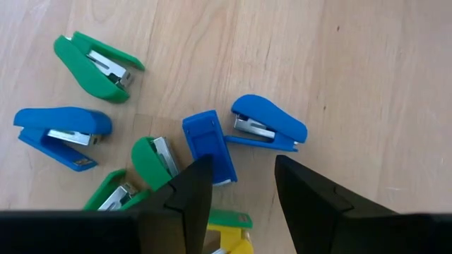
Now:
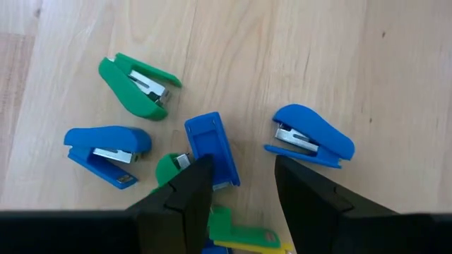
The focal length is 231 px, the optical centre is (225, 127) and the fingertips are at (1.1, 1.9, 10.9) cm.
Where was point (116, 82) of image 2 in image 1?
[73, 61]
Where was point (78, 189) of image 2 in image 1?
[32, 173]
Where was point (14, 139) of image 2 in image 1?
out of view
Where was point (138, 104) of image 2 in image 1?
[97, 85]
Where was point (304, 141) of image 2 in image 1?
[261, 129]
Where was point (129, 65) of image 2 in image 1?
[88, 45]
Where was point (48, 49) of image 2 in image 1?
out of view
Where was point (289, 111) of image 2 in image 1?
[247, 102]
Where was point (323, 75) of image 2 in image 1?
[283, 64]
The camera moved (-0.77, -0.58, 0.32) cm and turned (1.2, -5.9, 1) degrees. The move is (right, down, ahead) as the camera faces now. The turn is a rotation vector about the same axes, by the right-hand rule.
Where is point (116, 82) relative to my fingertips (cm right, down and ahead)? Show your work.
Match in image 1: (73, 61)
Lens distortion: small, but there's too little parallax to triangulate reliably
Depth: about 11.4 cm
Right of the camera = (x - centre x) * depth / focal length = (116 - 225) * 11.4 / 231 = -5.4 cm
Down from the camera = (y - centre y) * depth / focal length = (82 - 127) * 11.4 / 231 = -2.2 cm
From the fingertips = (right, down, depth) - fingertips = (-5.4, -2.2, 11.4) - (1.1, 1.9, 10.9) = (-6.5, -4.1, 0.5) cm
Between the fingers? no
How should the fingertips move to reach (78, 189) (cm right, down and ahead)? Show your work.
Match in image 1: (32, 173)
Lens distortion: small
Without the rotation = (32, 173) rotated by (-1.2, 5.9, -1) degrees = (69, 177)
Disparity in y = 177 - 189 = -12 px
Pixels from centre = 177 - 127 = 50 px
Depth = (focal length * move down - pixels from centre * move ahead) / disparity = (231 * (-0.58) - 50 * 0.32) / (-12) = (-133.98 - 16) / (-12) = -149.98 / (-12) = 12.5 cm
Right of the camera = (x - centre x) * depth / focal length = (78 - 225) * 12.5 / 231 = -8.0 cm
Down from the camera = (y - centre y) * depth / focal length = (189 - 127) * 12.5 / 231 = 3.4 cm
From the fingertips = (right, down, depth) - fingertips = (-8.0, 3.4, 12.5) - (1.1, 1.9, 10.9) = (-9.1, 1.5, 1.6) cm
Between the fingers? no
